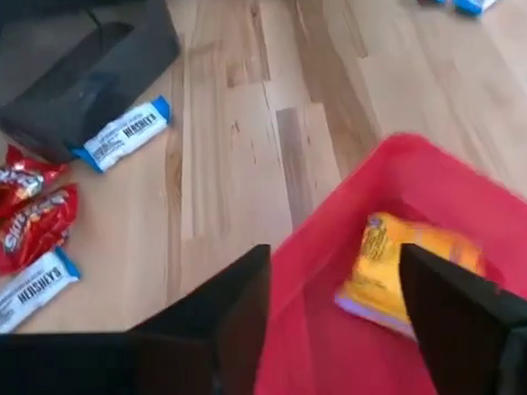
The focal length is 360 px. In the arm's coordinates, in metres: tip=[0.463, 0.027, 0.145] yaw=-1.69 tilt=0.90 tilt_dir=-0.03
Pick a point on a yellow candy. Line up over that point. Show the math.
Yellow candy: at (383, 261)
Spot straight below the gripper: (347, 337)
Error right in the image ≈ 0.024 m
Error up in the image ≈ 0.035 m
Image right, in the arm's axes = (cos(yaw), sin(yaw)) = (cos(-1.69), sin(-1.69)) = (-0.119, -0.993)
Image up, in the arm's axes = (-sin(yaw), cos(yaw)) = (0.993, -0.119)
Move = error right · image right + error up · image up = 0.024 · (-0.119, -0.993) + 0.035 · (0.993, -0.119) = (0.032, -0.028) m
Goal = tip + move = (0.463, 0.027) + (0.032, -0.028) = (0.495, -0.001) m
Distance to move = √(0.032² + (-0.028)²) = 0.043 m
Lined up to begin with (within 0.02 m)? 0.043 ≥ 0.02, so no
